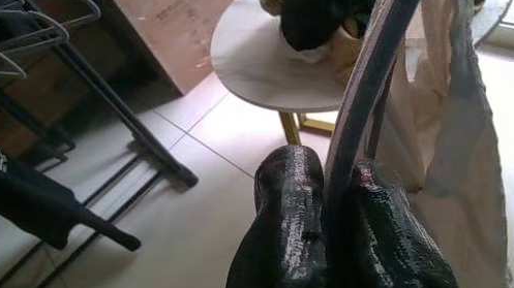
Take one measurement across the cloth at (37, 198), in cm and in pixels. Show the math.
Physical size ~ 11.9 cm
Edge pixels: (20, 227), (50, 178)
Size in pixels = sqrt((50 - 20)**2 + (227 - 178)**2) = 57 px
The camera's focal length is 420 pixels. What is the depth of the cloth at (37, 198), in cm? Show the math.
Distance = focal length * physical size / size in pixels = 420 * 11.9 / 57 = 87.7 cm
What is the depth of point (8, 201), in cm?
85.1
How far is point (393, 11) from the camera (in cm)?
6.8
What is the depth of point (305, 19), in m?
0.655
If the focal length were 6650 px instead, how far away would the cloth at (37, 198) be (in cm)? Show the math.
Distance = focal length * physical size / size in pixels = 6650 * 11.9 / 57 = 1388.3 cm
